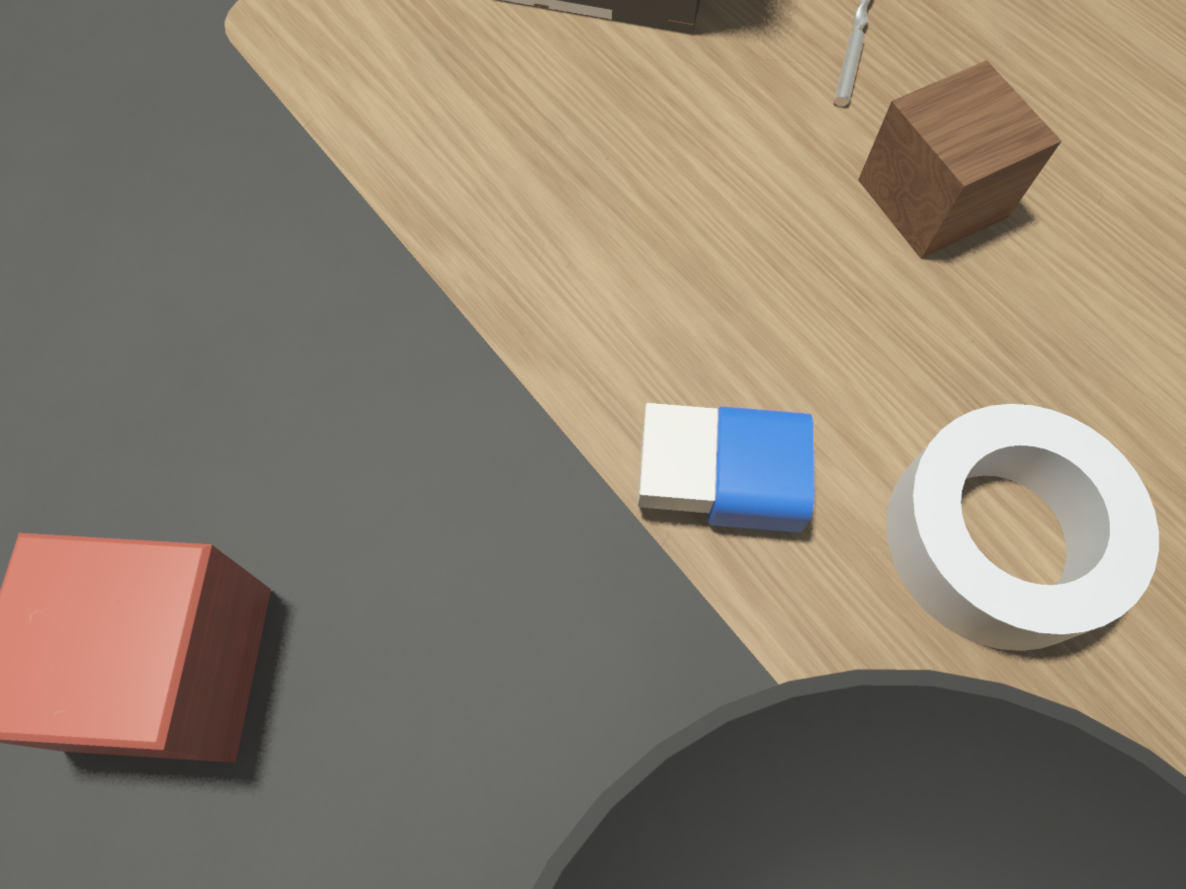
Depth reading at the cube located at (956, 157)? Measured from the camera, the cube located at (956, 157) is 8.6 inches away.
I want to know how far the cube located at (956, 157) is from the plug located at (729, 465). The straight-line distance between the cube located at (956, 157) and the plug located at (729, 465) is 3.8 inches.
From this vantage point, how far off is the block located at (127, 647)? Relative to the camera, the block located at (127, 647) sits at a depth of 6.4 inches.
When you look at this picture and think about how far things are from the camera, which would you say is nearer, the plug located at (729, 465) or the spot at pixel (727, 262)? Of the plug located at (729, 465) and the spot at pixel (727, 262), the camera is closer to the plug located at (729, 465).
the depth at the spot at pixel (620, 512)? Judging by eye, the spot at pixel (620, 512) is 8.4 inches from the camera.
